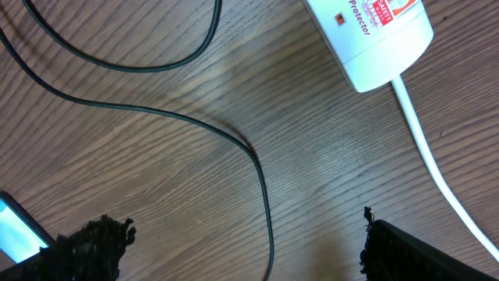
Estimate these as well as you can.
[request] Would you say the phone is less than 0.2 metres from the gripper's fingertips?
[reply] no
